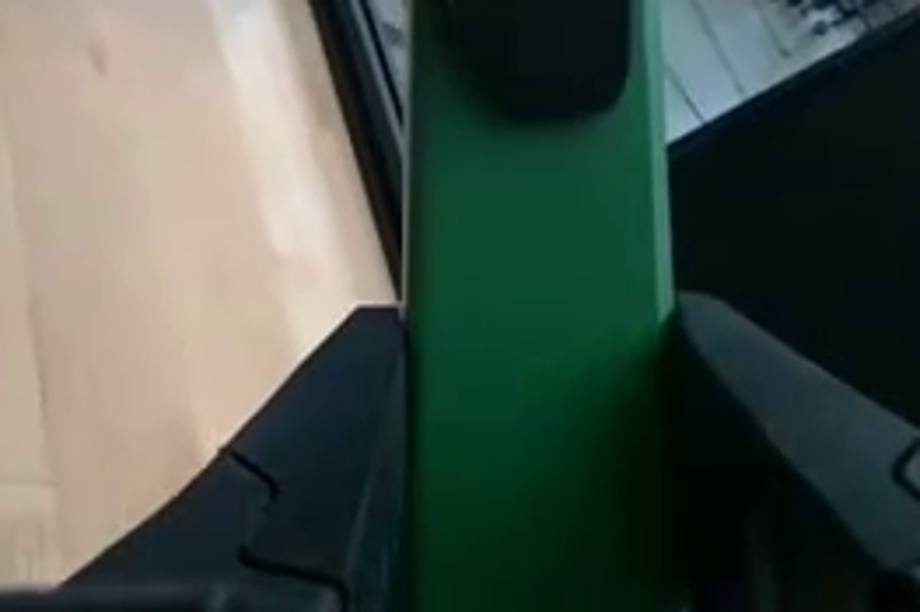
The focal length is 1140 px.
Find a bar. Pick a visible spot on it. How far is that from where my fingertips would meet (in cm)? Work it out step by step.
Where the fingertips would meet: at (524, 350), depth ≈ 10.9 cm
Bar: at (533, 358), depth ≈ 9.9 cm
Forward = object depth − fingertip depth = 9.9 − 10.9 = -1.0 cm
Right of the fingertips ≈ 0.0 cm
Down from the fingertips ≈ -0.1 cm
Distance = √(forward² + right² + down²) = √((-1.0)² + 0.0² + (-0.1)²) = 1.0 cm
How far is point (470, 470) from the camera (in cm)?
9.6
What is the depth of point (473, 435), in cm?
9.7
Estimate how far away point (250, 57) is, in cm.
42.2
